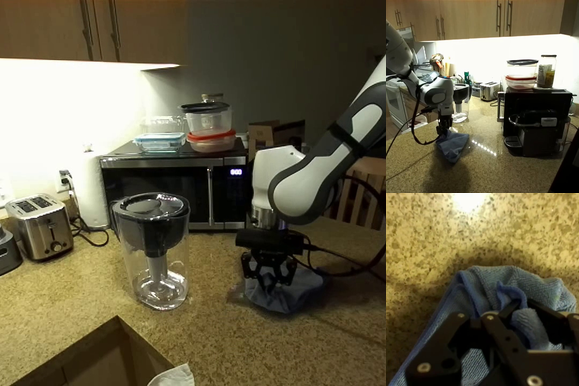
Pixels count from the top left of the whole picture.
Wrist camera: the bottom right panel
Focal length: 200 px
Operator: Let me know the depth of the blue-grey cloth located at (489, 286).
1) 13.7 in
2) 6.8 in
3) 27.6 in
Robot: 2
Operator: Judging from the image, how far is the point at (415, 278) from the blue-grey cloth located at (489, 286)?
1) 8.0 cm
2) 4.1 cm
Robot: 1
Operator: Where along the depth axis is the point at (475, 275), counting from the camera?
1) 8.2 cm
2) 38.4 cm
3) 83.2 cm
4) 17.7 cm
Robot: 4
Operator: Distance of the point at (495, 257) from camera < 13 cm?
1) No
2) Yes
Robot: 1
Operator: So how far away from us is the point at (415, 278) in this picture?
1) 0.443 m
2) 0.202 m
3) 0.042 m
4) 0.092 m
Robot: 2
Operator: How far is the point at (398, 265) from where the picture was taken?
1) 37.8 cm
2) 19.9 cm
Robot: 2
